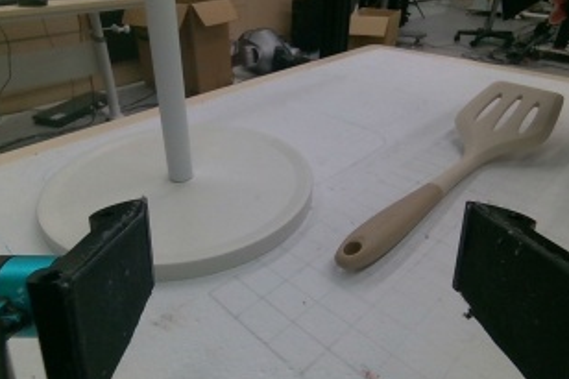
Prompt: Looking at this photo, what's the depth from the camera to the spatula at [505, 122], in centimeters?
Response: about 36.7 cm

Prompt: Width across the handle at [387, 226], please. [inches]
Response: about 0.9 in

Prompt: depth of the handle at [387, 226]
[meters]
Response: about 0.257 m

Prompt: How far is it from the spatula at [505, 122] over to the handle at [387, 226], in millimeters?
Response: about 201 mm

